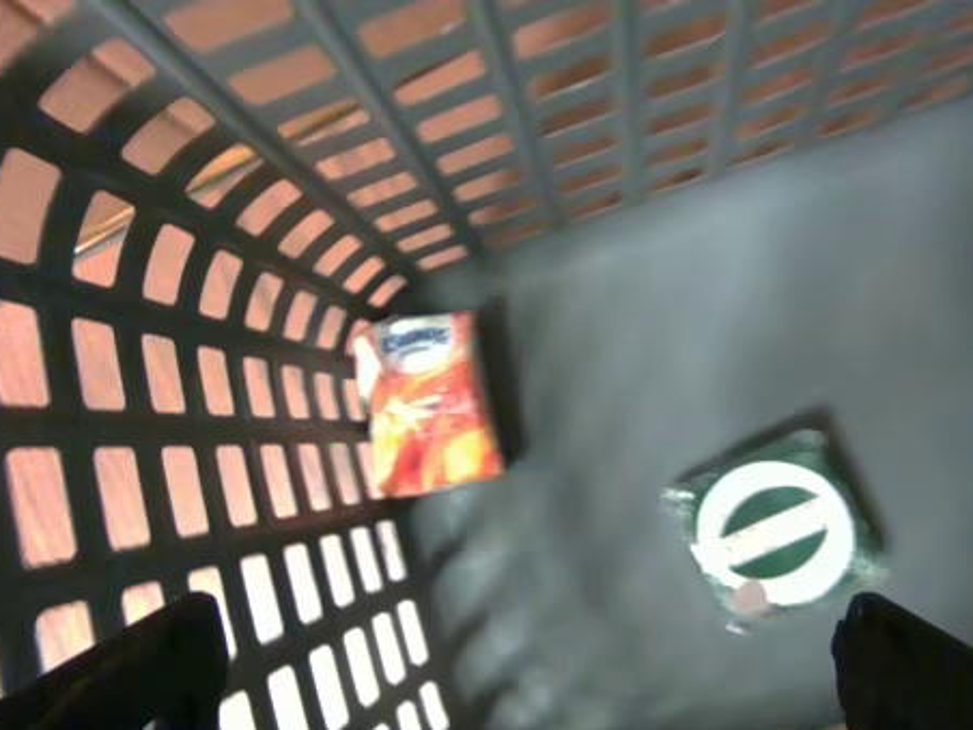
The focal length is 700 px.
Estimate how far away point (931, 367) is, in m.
0.296
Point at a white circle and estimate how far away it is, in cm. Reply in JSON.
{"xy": [765, 474], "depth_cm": 28.2}
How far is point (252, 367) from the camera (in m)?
0.243
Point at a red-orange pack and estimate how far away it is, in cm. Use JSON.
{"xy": [435, 451], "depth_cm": 29.5}
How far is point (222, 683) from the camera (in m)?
0.098
